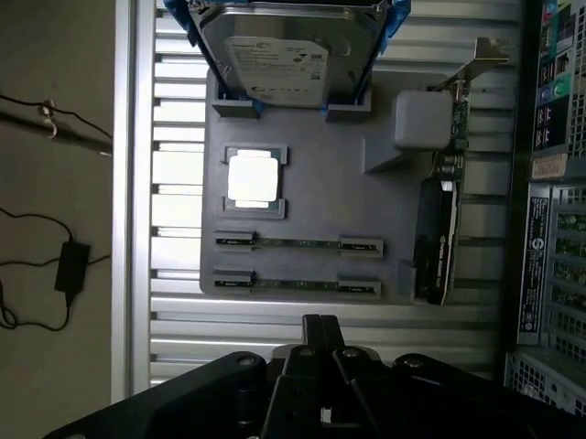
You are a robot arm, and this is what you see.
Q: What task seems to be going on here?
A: The robot seems to be assembling or taking apart a computer.
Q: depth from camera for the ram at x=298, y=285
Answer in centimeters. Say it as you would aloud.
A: thirty-three centimetres
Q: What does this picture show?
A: A black gripper is above a grey holder of computer parts, including a hard drive, a processor, two memory sticks and a card, on a ridged metal surface beside a computer chassis.
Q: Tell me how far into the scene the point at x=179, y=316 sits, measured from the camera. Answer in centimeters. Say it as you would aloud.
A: thirty-four centimetres
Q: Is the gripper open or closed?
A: The gripper looks closed.
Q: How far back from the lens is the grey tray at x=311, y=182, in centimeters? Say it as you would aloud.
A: thirty-two centimetres
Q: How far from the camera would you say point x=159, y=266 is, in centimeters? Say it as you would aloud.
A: thirty-four centimetres
